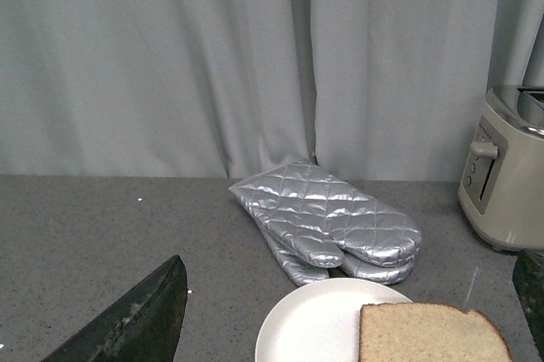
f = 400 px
Operator: Which way would a fan aimed from the toaster at pixel (541, 184) at the bread at pixel (427, 355) push the air, right or left as seen by the camera?
Robot: left
Operator: To move the toaster at pixel (541, 184) onto the spot of the bread at pixel (427, 355) by the shortest path, which way does it go in the image, right or left?
Robot: left
